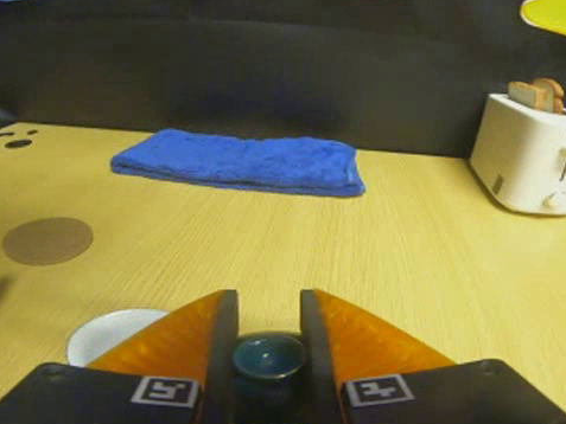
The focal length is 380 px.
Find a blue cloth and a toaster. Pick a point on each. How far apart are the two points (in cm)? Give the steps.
Blue cloth: at (241, 162), depth ≈ 53.9 cm
Toaster: at (536, 154), depth ≈ 37.7 cm
Gap in the image plane ≈ 36.3 cm
Depth gap = 53.9 − 37.7 = 16.2 cm
Distance = √(gap in the image plane² + depth gap²) = √(36.3² + 16.2²) = 39.8 cm
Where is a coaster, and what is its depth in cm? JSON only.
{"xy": [48, 241], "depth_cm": 35.3}
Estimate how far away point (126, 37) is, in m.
0.602
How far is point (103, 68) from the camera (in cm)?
63.9
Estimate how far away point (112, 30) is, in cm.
60.0
